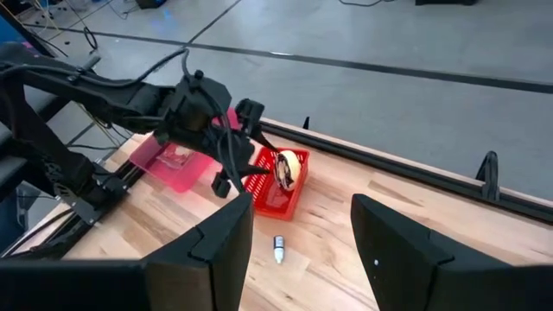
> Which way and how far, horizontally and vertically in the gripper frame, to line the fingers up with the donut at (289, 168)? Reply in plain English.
It's 1.4 cm to the right and 16.0 cm down in the gripper's frame.
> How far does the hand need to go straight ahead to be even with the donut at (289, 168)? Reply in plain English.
41.6 cm.
